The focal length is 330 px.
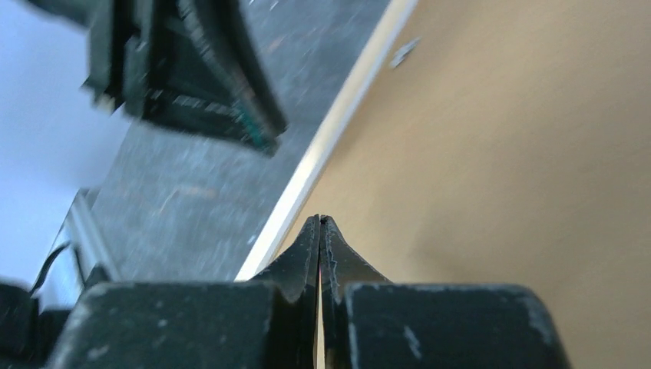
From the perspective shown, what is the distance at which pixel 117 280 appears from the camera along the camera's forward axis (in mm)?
422

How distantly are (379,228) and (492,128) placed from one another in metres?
0.090

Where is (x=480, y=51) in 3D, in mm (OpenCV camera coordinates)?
(99, -84, 207)

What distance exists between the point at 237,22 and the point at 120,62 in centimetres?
6.5

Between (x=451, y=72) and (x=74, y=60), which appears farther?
(x=74, y=60)

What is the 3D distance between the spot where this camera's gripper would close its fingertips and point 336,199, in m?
0.096

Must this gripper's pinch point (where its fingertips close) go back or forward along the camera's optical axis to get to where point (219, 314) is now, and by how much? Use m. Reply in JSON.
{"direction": "back", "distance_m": 0.118}

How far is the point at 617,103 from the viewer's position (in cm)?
15.9

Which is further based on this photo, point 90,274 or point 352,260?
point 90,274

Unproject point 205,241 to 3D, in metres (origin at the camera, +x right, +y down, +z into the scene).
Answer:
(-0.118, 0.056, 0.329)

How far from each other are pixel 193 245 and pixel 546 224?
1.002ft

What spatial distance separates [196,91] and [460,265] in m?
0.174

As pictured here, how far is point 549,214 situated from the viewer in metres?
0.164

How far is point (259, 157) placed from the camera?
1.022 feet

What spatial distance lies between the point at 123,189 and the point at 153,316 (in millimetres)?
525

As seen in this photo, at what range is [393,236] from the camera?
211mm

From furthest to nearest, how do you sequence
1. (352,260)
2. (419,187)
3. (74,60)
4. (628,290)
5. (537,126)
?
1. (74,60)
2. (419,187)
3. (537,126)
4. (628,290)
5. (352,260)

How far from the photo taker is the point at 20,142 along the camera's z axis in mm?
515

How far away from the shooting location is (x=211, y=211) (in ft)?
1.103

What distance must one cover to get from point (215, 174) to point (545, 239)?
0.963 feet

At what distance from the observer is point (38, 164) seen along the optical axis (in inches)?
21.29

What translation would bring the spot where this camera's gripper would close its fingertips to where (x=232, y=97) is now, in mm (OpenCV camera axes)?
(-48, -65, 31)

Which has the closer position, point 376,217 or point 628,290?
point 628,290

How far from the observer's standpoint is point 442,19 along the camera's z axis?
0.754ft

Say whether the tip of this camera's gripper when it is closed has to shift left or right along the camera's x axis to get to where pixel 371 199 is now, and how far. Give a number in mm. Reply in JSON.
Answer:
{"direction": "right", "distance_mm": 34}

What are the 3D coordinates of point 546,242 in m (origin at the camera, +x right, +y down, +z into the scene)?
(0.110, 0.028, 0.162)

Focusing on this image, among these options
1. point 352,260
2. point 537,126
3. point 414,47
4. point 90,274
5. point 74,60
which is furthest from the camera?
point 74,60
